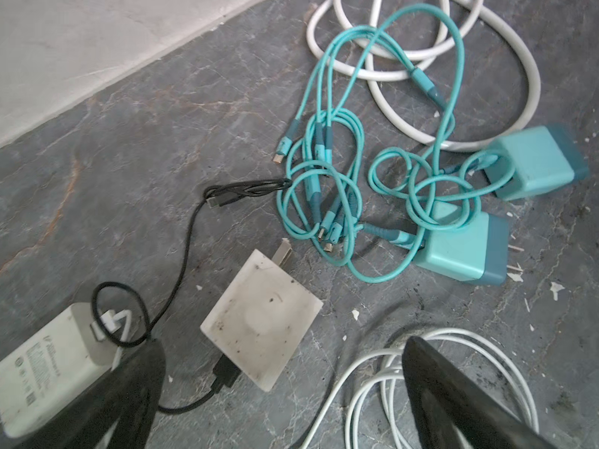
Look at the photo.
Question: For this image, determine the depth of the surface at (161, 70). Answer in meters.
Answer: 0.24 m

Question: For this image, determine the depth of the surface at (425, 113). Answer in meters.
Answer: 0.22 m

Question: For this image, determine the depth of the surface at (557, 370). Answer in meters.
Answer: 0.17 m

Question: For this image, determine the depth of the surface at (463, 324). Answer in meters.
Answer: 0.18 m

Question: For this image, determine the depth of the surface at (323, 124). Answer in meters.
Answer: 0.21 m

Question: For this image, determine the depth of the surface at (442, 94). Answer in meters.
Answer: 0.22 m

